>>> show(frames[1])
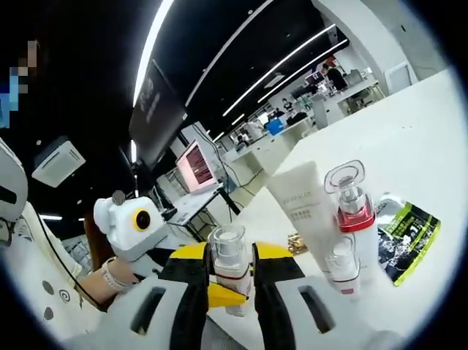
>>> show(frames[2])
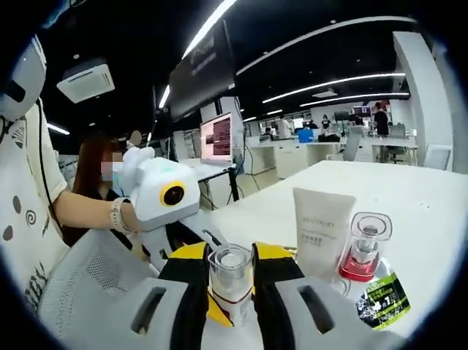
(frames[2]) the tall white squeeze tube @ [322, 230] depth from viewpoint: 4.4 inches
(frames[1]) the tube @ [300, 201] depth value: 5.2 inches
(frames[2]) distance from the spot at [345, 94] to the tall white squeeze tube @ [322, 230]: 218.0 inches
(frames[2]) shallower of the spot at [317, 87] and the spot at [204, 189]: The spot at [204, 189]
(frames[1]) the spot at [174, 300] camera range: 1.7 inches
